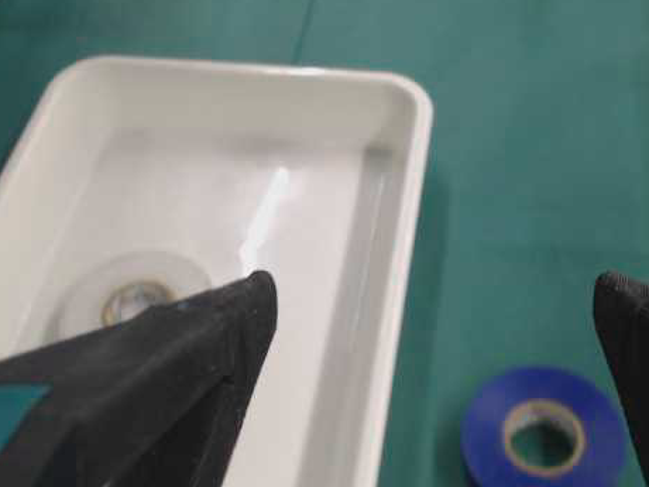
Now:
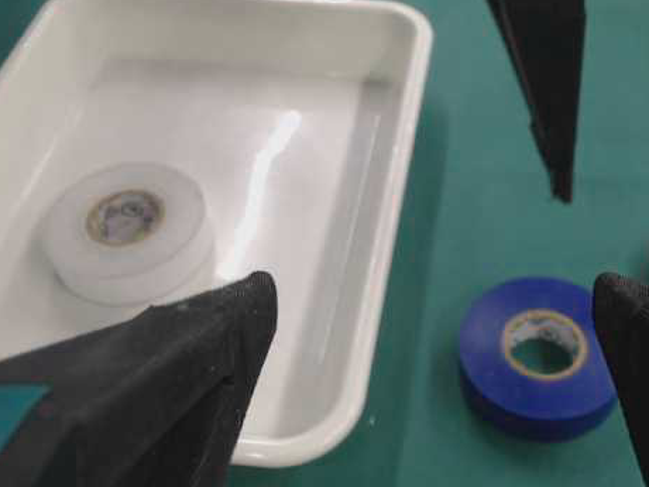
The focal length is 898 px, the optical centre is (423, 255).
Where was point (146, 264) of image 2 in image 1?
hidden
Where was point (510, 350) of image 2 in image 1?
[511, 444]
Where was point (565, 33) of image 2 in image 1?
moved
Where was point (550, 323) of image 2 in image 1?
[550, 416]
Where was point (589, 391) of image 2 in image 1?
[587, 483]
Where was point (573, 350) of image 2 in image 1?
[572, 443]
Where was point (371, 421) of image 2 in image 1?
out of view
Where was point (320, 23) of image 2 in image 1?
[322, 96]
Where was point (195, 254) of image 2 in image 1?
hidden
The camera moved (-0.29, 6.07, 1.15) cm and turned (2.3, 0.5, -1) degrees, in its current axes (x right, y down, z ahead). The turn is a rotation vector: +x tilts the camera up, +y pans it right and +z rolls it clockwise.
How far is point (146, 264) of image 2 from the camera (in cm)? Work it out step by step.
Same point in image 1: hidden, so can't triangulate
Depth: about 41.4 cm
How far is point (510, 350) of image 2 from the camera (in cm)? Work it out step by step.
Same point in image 1: (511, 444)
Lens distortion: small
With the camera's turn undone = (511, 444) rotated by (-2.3, -0.5, 1) degrees = (500, 483)
Disparity in y = 483 - 350 = 133 px
Pixels from centre = 483 - 255 = 228 px
Depth = (focal length * move down - pixels from centre * move ahead) / disparity = (898 * 6.07 - 228 * 1.15) / 133 = (5450.86 - 262.2) / 133 = 5188.66 / 133 = 39.0 cm
